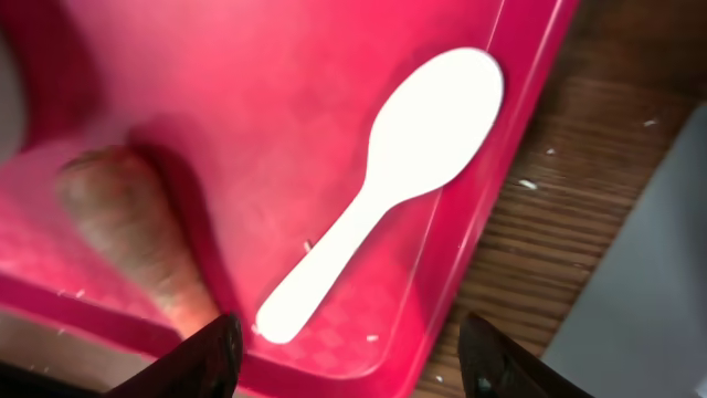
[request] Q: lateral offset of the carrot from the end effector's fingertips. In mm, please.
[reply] To line the gripper up with the carrot, it needs to move 86 millimetres left.
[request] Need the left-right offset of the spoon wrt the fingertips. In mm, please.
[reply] The off-center distance of the spoon from the gripper centerline is 13 millimetres right.
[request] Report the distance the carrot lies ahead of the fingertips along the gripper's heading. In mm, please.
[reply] Projected onto the approach axis, the distance from the fingertips to the carrot comes to 50 millimetres.
